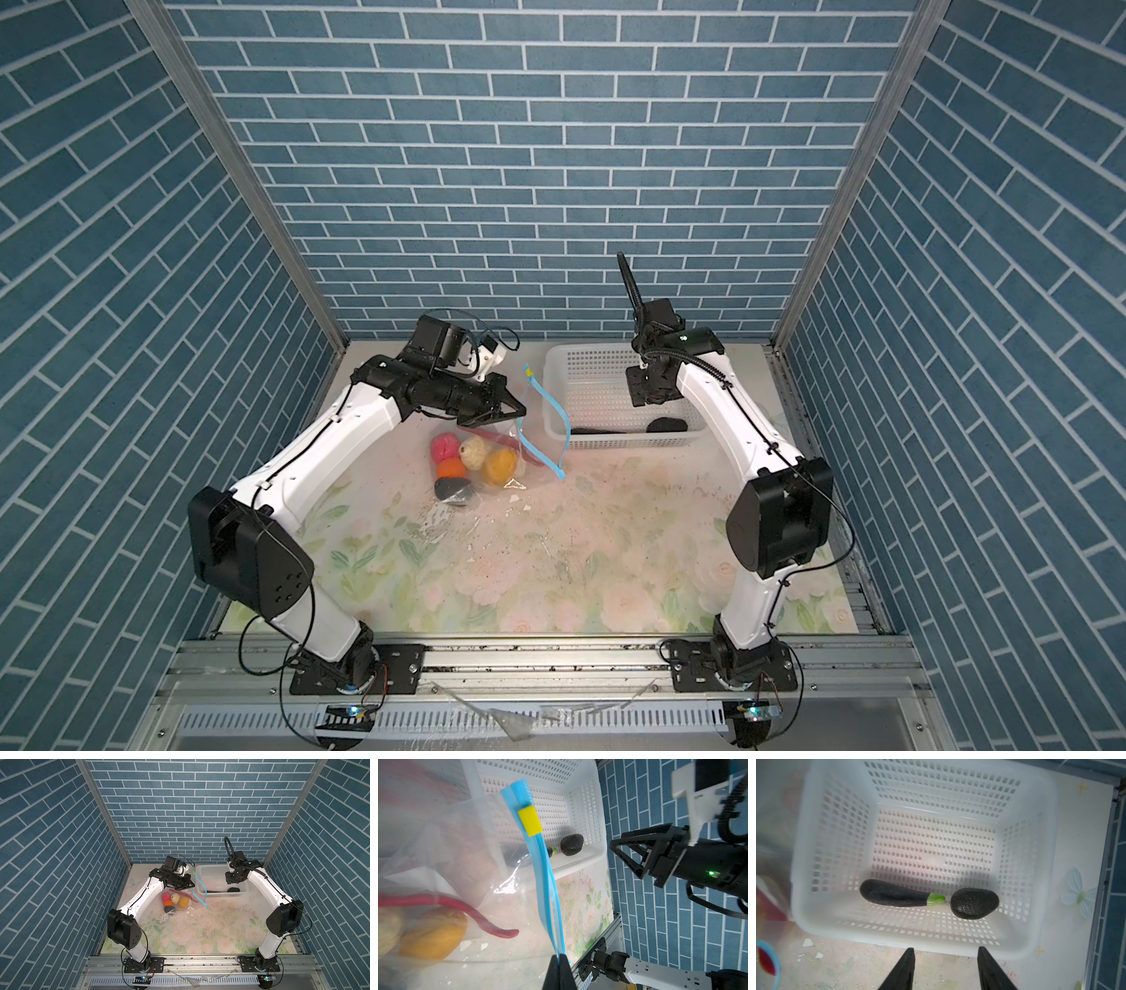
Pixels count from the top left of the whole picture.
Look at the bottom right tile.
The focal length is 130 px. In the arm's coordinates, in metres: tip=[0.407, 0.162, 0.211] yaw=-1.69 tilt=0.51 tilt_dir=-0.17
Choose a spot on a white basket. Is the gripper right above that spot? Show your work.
White basket: pixel (932, 793)
Spot straight below the gripper: (940, 908)
Offset right in the image ≈ -0.016 m
Offset up in the image ≈ 0.209 m
Image right, in the arm's axes = (cos(yaw), sin(yaw)) = (cos(-1.69), sin(-1.69)) = (-0.119, -0.993)
Image up, in the arm's axes = (-sin(yaw), cos(yaw)) = (0.993, -0.119)
Move = offset right × image right + offset up × image up = -0.016 × (-0.119, -0.993) + 0.209 × (0.993, -0.119) = (0.209, -0.009) m
New position = tip + move = (0.407, 0.162) + (0.209, -0.009) = (0.616, 0.153) m
Distance to move = √(0.209² + (-0.009)²) = 0.209 m
Lined up (within 0.02 m)? 0.209 ≥ 0.02, so no
